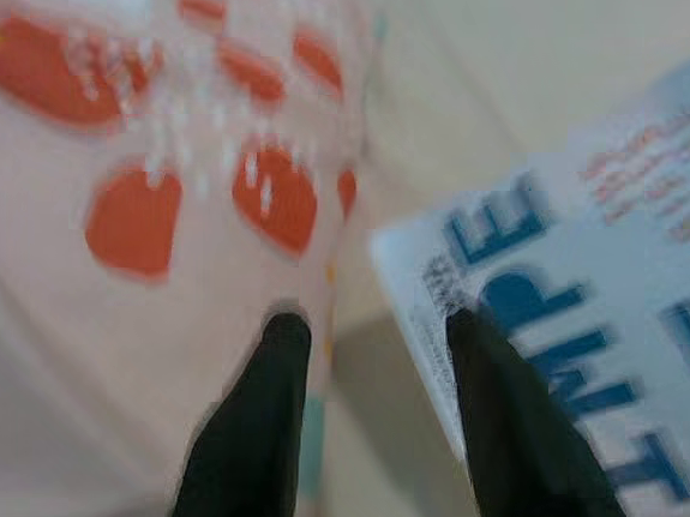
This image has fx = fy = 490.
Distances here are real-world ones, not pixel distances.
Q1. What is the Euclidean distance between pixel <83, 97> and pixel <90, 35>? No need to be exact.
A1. about 48 millimetres

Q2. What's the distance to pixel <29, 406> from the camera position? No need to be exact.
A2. about 158 millimetres

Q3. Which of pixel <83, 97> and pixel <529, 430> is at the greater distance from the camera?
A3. pixel <83, 97>

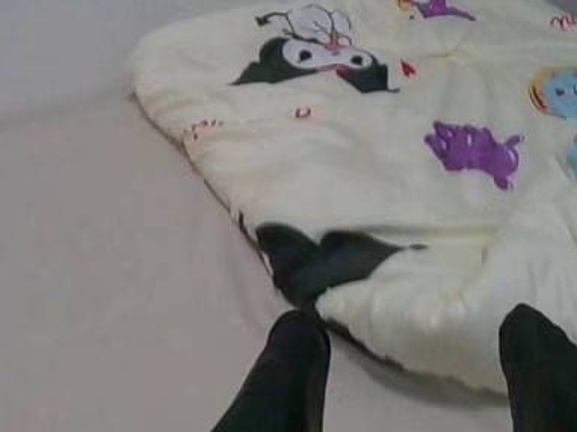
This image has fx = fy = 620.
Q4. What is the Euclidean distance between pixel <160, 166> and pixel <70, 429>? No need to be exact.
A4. about 336 millimetres

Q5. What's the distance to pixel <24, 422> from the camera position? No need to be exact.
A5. about 467 millimetres

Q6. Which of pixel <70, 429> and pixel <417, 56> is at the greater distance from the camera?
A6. pixel <417, 56>

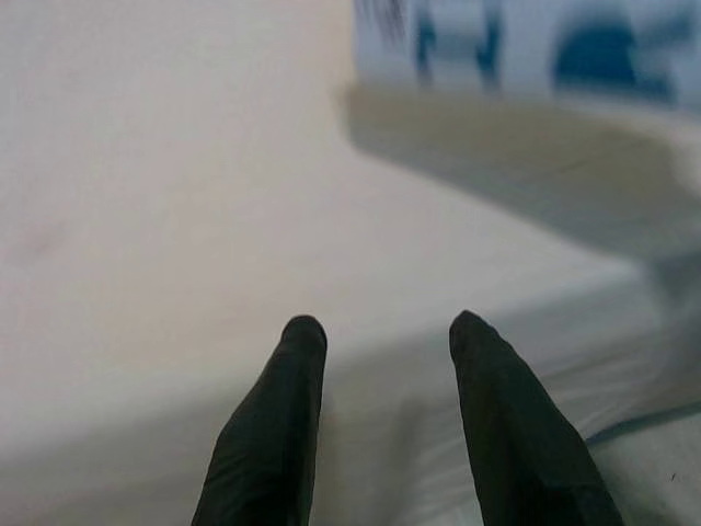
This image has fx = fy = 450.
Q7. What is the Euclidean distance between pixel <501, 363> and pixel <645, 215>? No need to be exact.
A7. about 153 millimetres

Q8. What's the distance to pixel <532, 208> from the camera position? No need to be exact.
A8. about 197 millimetres

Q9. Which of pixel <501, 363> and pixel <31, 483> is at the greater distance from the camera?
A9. pixel <31, 483>

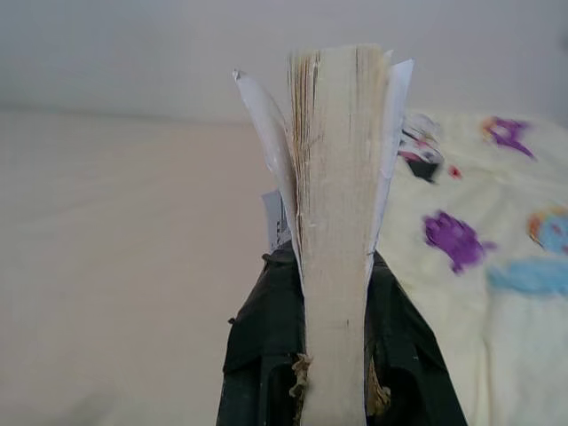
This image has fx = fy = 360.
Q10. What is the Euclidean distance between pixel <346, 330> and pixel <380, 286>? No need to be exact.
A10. about 12 millimetres

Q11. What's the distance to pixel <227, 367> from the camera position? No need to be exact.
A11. about 61 millimetres

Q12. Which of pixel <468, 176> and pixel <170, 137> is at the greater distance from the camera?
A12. pixel <170, 137>

